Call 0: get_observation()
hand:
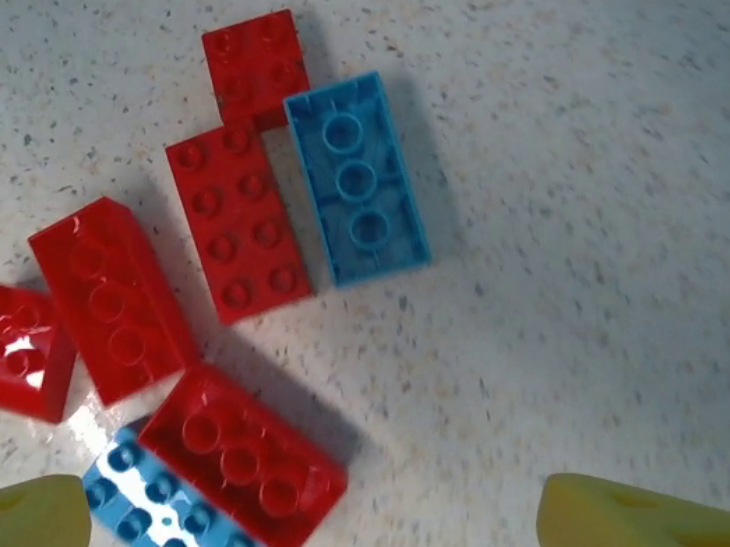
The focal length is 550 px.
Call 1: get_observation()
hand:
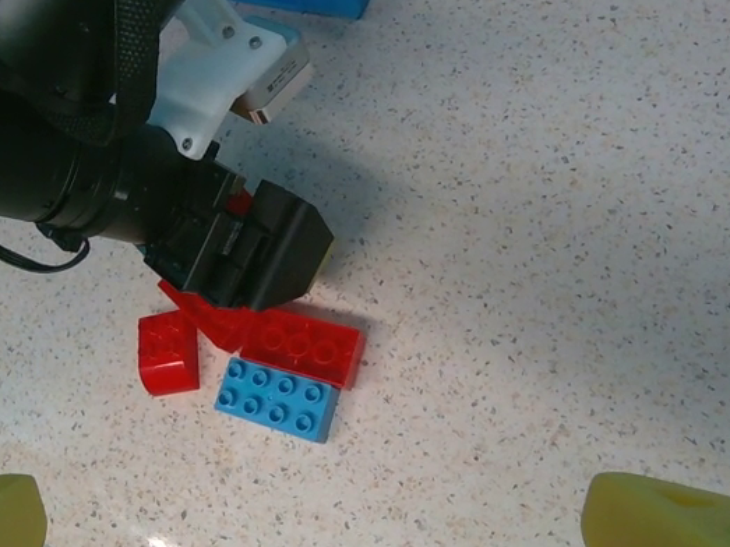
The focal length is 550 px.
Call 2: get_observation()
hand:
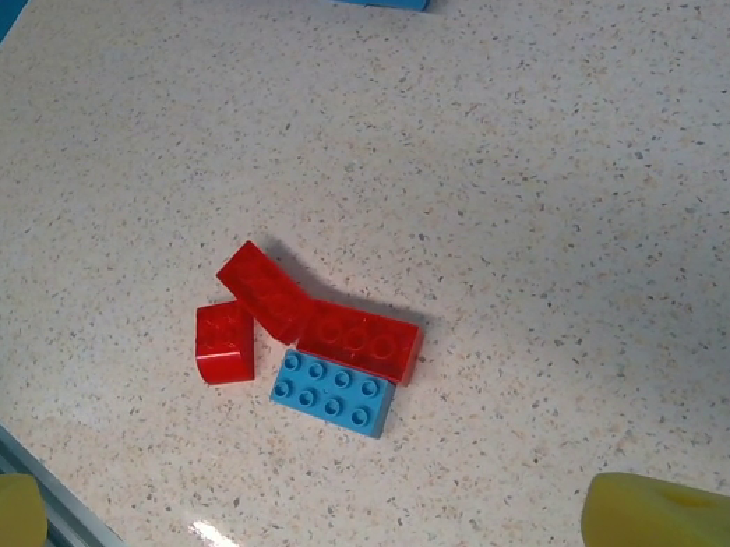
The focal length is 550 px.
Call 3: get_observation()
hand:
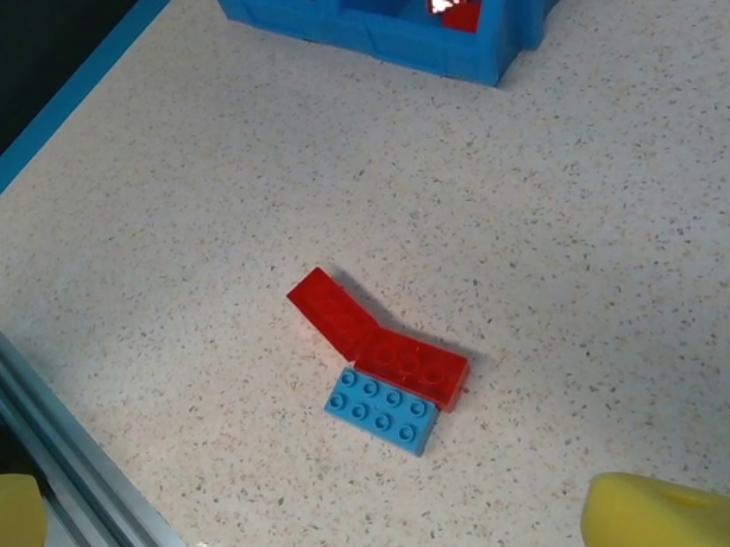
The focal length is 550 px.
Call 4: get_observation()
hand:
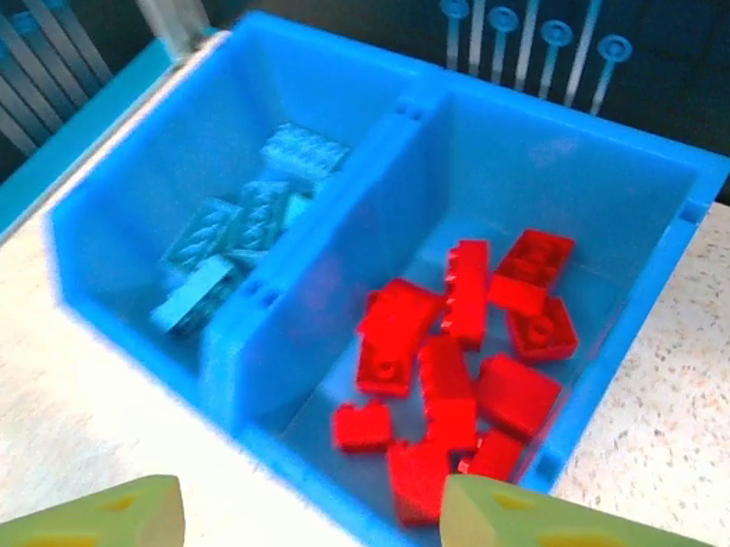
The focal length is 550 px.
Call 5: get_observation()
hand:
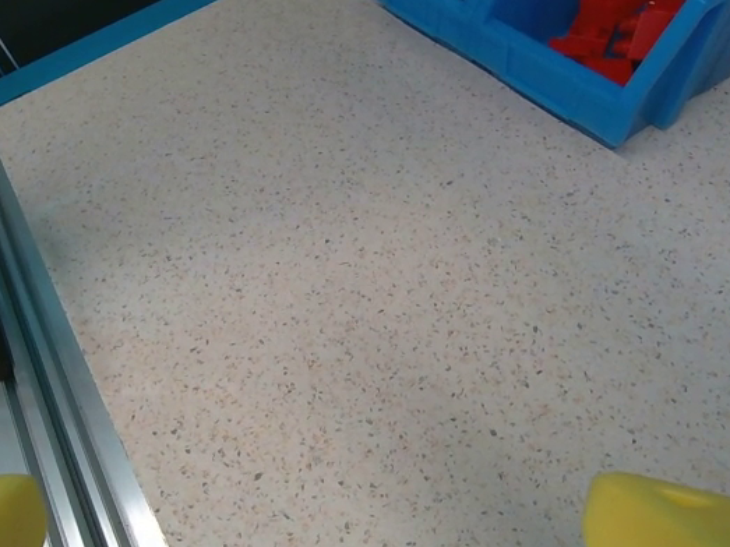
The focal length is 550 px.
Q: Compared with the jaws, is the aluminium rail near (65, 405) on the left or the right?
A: left
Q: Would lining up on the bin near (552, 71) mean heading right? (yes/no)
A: Yes.
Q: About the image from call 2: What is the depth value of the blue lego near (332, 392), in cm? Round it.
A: 30
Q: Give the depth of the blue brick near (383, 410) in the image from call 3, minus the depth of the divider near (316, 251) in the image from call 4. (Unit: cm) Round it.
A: 6
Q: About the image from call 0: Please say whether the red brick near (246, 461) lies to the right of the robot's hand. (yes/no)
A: No.
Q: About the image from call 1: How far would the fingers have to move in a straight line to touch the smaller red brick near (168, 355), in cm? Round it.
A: 25
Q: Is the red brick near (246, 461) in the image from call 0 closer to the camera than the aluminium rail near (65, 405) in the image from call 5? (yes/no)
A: Yes.
